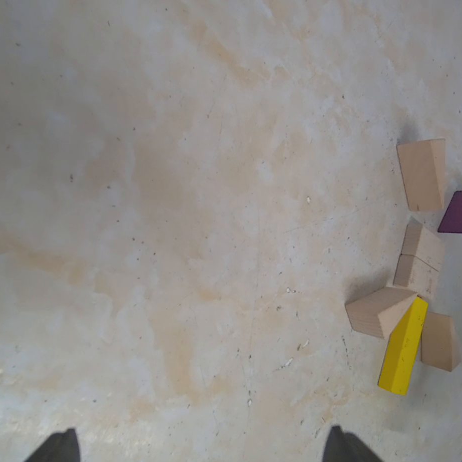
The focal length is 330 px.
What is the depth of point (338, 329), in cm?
28.2
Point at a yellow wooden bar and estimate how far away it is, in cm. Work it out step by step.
Pixel: (405, 336)
Opposite edges: (391, 391), (415, 299)
Apparent size = sqrt((415 - 391)^2 + (391 - 299)^2) = 95 px
Actual size ≈ 8.4 cm
Depth = focal length * actual size / apparent size = 330 * 8.4 / 95 = 29.2 cm
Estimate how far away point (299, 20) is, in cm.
22.5
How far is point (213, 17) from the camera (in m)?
0.189
